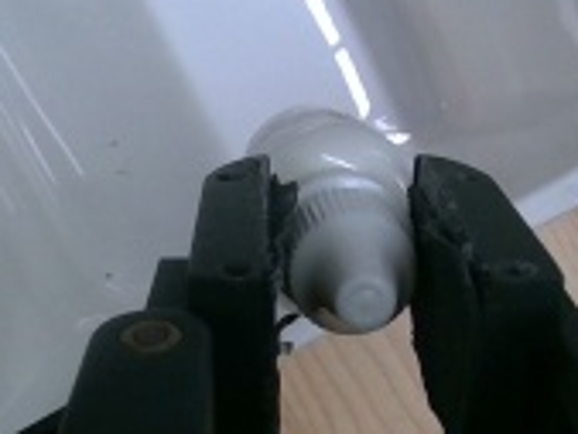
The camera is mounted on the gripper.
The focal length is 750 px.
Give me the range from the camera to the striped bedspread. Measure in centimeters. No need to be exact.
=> not in the image
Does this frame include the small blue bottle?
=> no
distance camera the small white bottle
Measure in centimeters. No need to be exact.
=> ~9 cm
